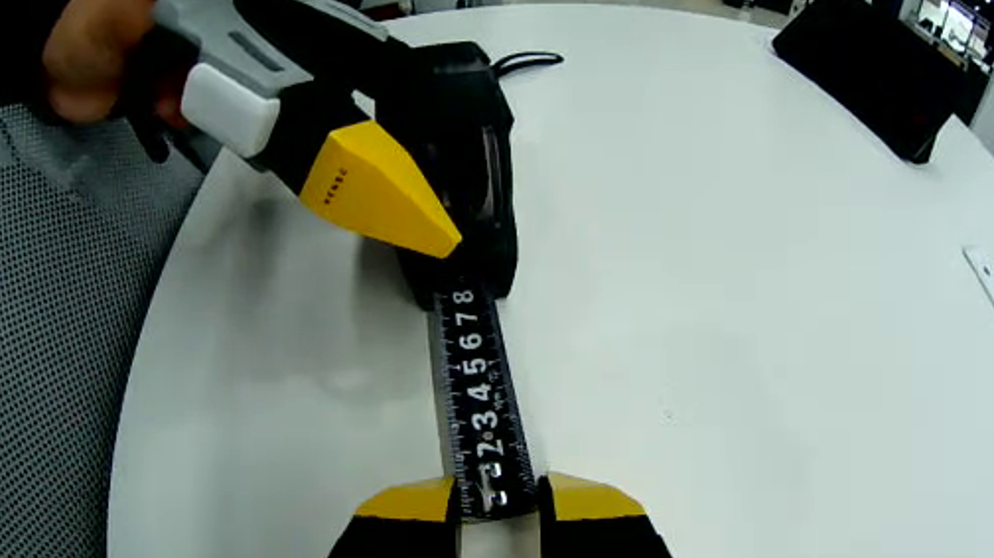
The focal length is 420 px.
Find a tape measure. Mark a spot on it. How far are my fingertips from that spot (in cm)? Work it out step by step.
Where the fingertips would meet: pixel (499, 469), depth ≈ 12.5 cm
Tape measure: pixel (486, 448), depth ≈ 11.8 cm
Ahead = object depth - fingertip depth = 11.8 - 12.5 = -0.7 cm
Right of the fingertips ≈ -0.4 cm
Down from the fingertips ≈ -1.1 cm
Total distance = √(ahead² + right² + down²) = √((-0.7)² + (-0.4)² + (-1.1)²) = 1.4 cm
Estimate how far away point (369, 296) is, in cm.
17.4
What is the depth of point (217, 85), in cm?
9.0
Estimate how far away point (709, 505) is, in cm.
11.3
